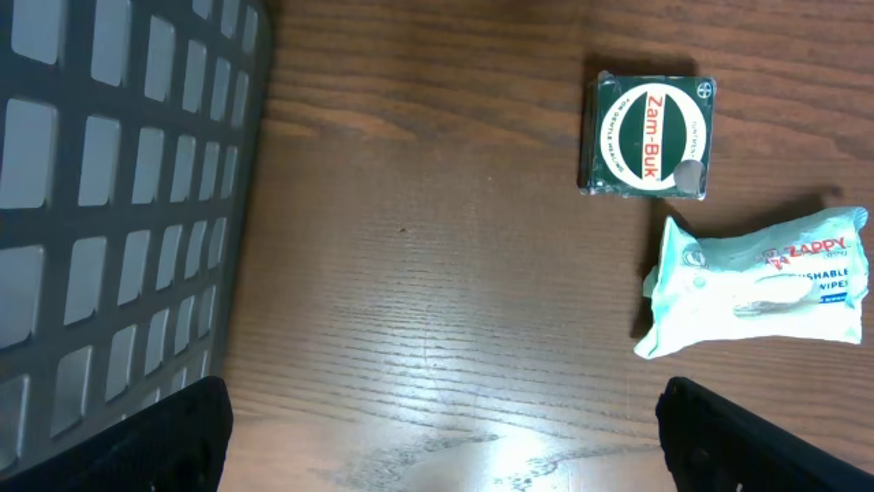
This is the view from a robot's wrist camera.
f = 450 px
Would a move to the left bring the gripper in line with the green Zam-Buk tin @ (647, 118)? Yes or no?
no
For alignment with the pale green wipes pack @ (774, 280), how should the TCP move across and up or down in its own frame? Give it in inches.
6.8 inches to the right, 1.7 inches down
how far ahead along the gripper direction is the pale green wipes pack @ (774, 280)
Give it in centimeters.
approximately 12.4 centimeters
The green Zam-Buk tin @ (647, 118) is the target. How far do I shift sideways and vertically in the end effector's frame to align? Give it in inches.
4.3 inches to the right, 1.2 inches up
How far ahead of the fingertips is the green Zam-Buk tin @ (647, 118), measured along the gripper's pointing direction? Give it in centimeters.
approximately 16.8 centimeters
